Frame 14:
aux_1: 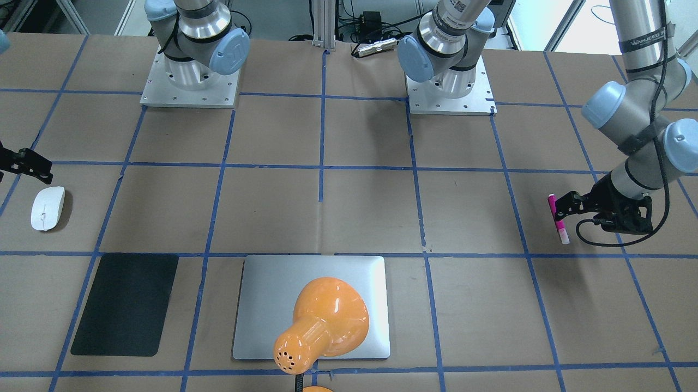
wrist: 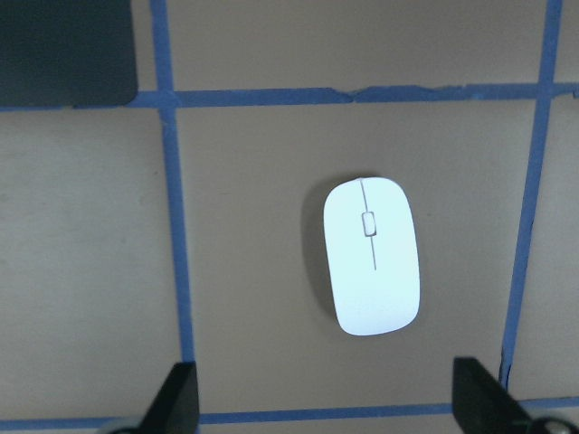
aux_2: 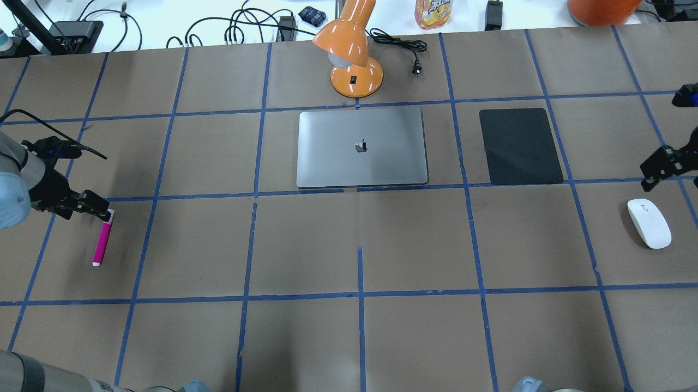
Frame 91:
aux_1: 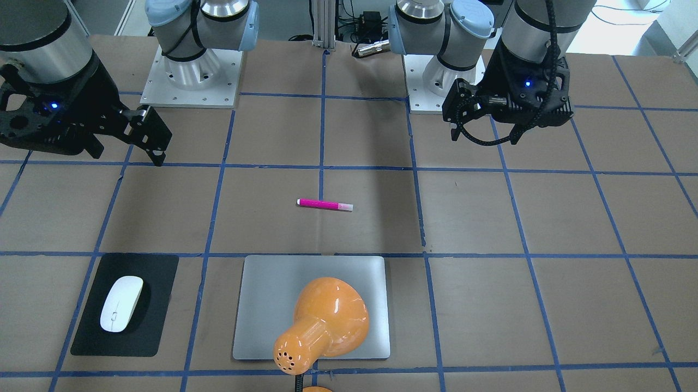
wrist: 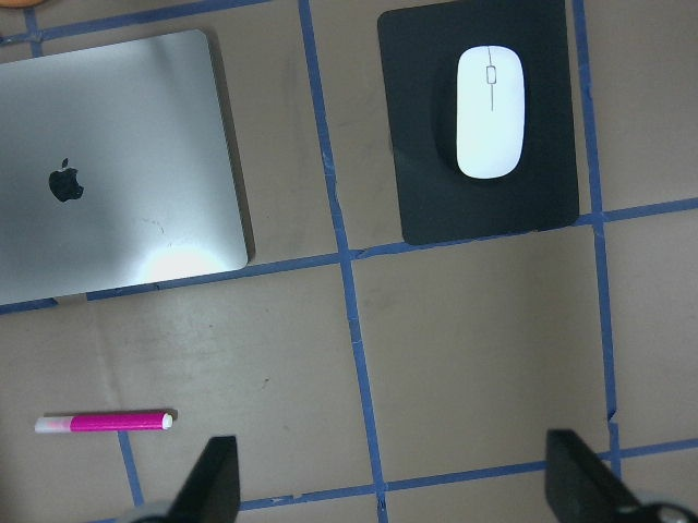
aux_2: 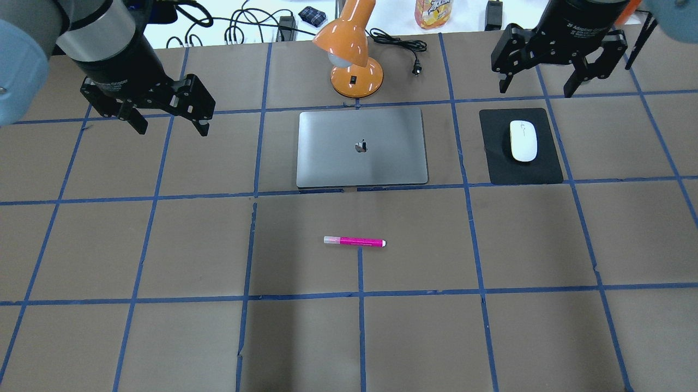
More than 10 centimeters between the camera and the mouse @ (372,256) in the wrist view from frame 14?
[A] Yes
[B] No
A

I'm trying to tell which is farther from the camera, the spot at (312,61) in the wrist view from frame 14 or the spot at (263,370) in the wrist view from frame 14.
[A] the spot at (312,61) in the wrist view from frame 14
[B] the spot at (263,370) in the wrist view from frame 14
B

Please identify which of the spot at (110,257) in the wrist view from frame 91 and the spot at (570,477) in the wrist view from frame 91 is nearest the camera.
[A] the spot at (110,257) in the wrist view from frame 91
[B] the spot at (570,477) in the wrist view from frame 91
B

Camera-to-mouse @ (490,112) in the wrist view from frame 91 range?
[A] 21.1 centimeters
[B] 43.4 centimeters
B

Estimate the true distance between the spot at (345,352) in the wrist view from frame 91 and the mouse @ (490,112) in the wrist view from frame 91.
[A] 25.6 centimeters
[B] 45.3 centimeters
A

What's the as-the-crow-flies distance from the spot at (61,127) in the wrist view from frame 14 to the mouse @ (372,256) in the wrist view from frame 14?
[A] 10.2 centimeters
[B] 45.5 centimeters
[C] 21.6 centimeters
C

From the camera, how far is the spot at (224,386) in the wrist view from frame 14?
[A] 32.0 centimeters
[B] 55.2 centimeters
A

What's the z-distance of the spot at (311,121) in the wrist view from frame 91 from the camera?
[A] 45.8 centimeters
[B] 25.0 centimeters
A

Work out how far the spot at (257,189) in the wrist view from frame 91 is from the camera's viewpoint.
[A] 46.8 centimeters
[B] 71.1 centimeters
A

